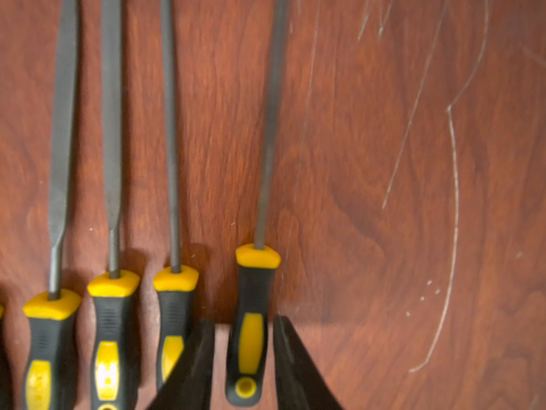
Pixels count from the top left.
is point (68,120) closer than 19cm to the camera yes
How far from the camera would you say the files at (113,319) is? about 8.3cm
In this picture, how far from the camera is point (462,35)? about 9.3cm
Measure how far point (28,109) and the files at (113,319) are from each other. about 7.9cm
Does the gap between the lens and point (64,356) exceed 20cm? no
What distance separates point (68,120) from point (125,290)? about 6.2cm
